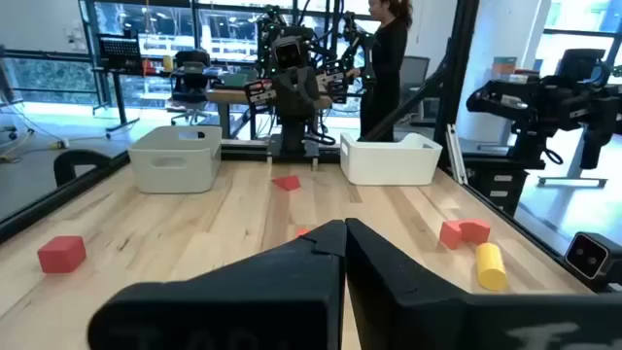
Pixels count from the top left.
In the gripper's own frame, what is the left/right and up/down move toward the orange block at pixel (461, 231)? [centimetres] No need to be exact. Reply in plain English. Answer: The in-plane displacement from the gripper axis to the orange block at pixel (461, 231) amounts to 19 centimetres right and 16 centimetres down.
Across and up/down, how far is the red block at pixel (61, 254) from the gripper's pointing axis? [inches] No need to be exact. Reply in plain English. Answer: The in-plane displacement from the gripper axis to the red block at pixel (61, 254) amounts to 12 inches left and 6 inches down.
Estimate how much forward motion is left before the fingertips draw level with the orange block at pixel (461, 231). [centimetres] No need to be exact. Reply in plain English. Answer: Projected onto the approach axis, the distance from the fingertips to the orange block at pixel (461, 231) comes to 29 centimetres.
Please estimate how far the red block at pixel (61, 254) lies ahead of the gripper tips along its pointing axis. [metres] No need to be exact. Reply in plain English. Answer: Along the tool axis, the red block at pixel (61, 254) sits beyond the tool tip by 0.20 metres.
